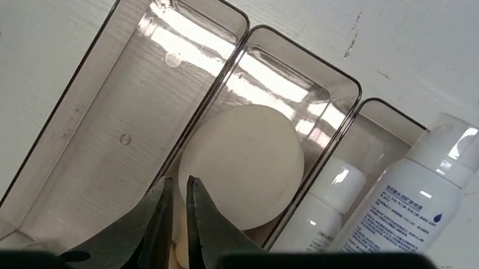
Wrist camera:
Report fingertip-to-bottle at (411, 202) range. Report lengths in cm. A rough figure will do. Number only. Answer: 14
